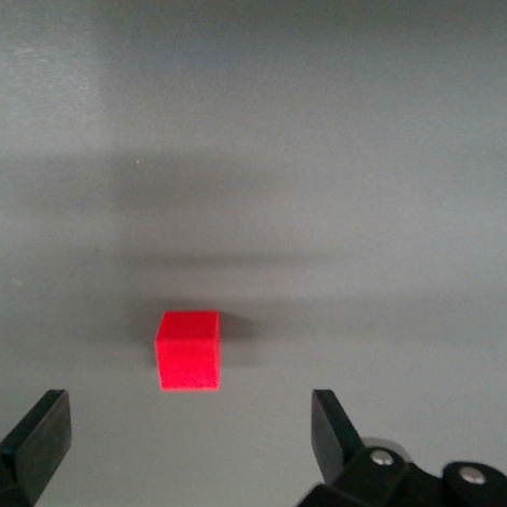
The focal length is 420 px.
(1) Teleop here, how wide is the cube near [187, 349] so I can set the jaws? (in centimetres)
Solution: 3.7 centimetres
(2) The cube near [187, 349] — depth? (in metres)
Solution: 0.239 metres
